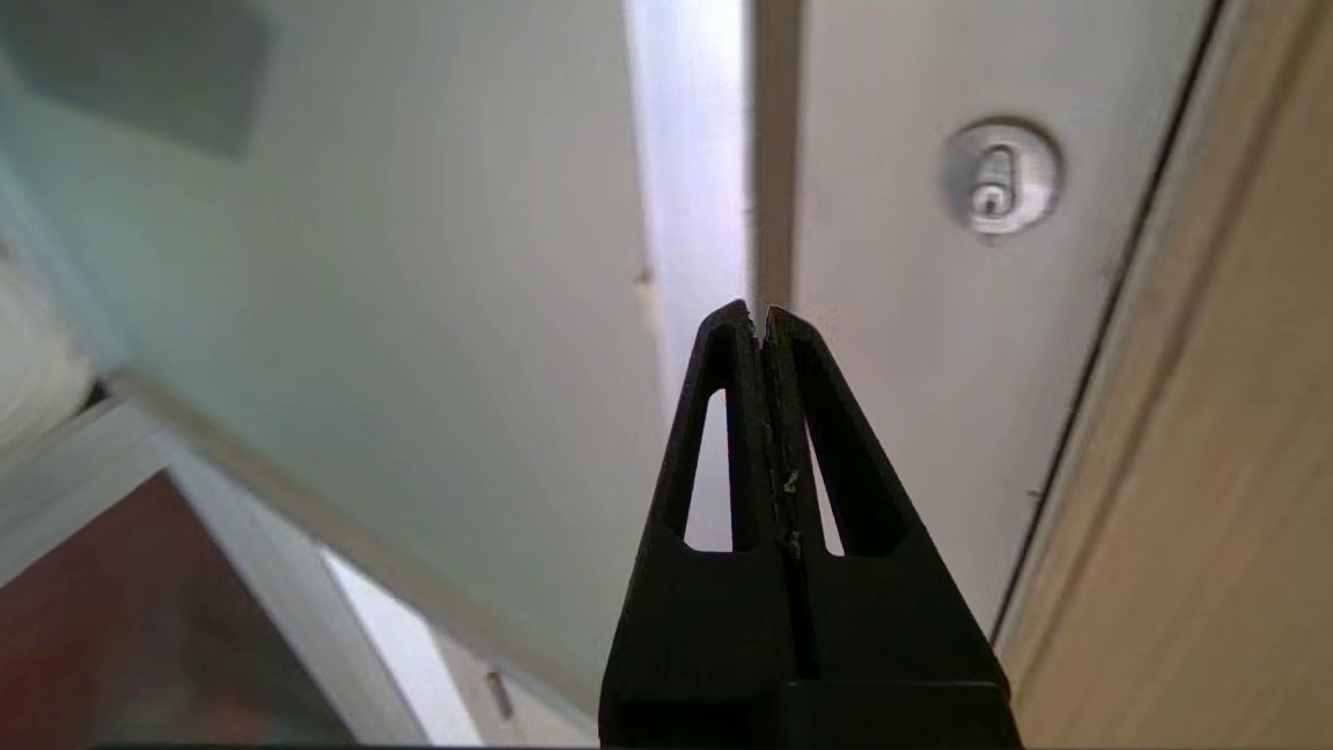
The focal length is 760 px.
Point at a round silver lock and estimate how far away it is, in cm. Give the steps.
Pixel: (1001, 173)
Edges: (1002, 119), (1002, 235)
Span in the image = 235 - 119 = 116 px
Real span: about 5.0 cm
Distance = focal length * real span / span in the image = 760 * 5.0 / 116 = 32.8 cm
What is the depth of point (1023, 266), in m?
0.338
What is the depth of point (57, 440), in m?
0.589
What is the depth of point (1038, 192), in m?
0.314
